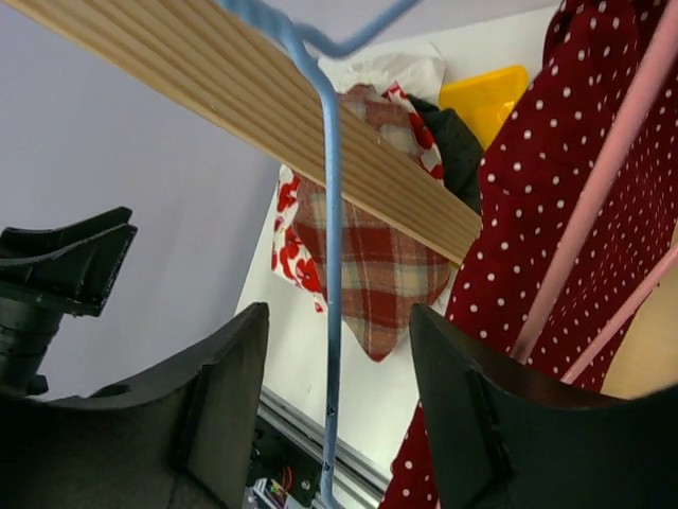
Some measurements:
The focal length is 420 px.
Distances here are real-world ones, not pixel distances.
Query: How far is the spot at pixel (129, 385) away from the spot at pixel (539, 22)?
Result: The distance is about 70.9 centimeters.
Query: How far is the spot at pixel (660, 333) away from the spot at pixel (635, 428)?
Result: The distance is about 47.8 centimeters.
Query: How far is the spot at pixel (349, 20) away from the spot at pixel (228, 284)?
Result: The distance is about 59.1 centimeters.
